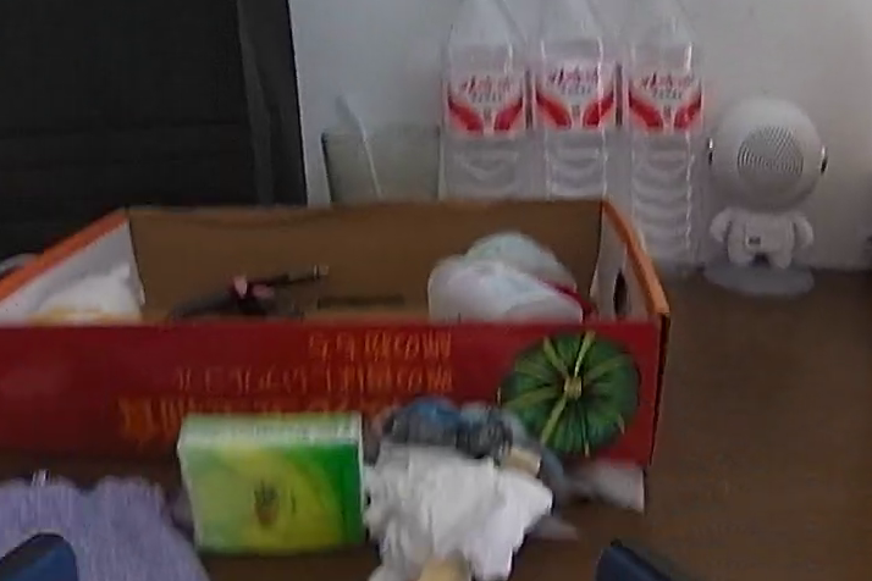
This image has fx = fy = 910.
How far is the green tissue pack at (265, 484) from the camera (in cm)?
33.2
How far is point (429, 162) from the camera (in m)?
0.643
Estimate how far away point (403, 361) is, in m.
0.370
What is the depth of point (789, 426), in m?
0.398
